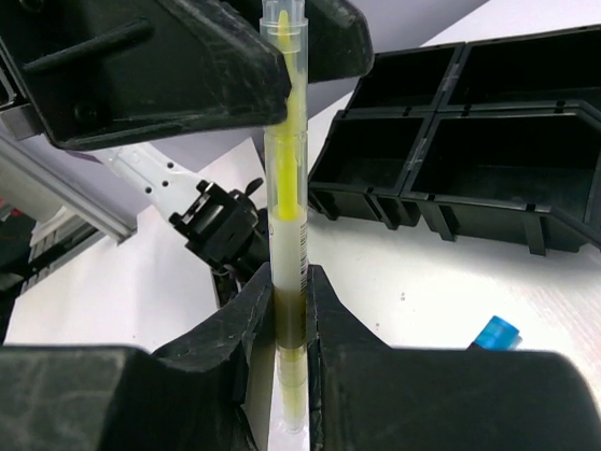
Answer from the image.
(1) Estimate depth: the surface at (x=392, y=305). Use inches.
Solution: I'd say 17.7 in.
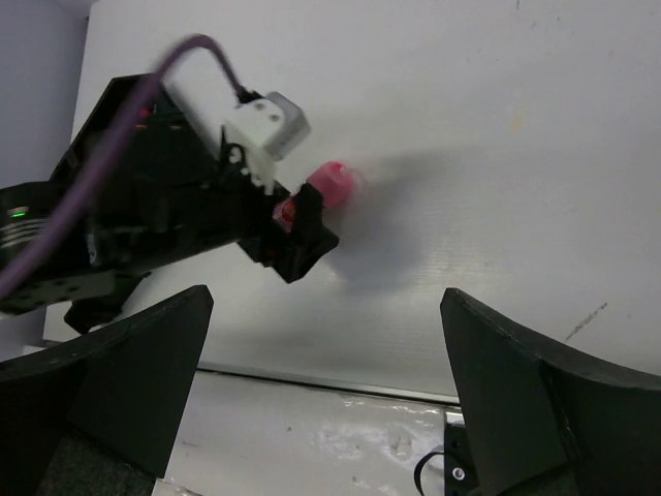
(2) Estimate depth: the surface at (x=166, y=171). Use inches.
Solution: I'd say 10.2 in.
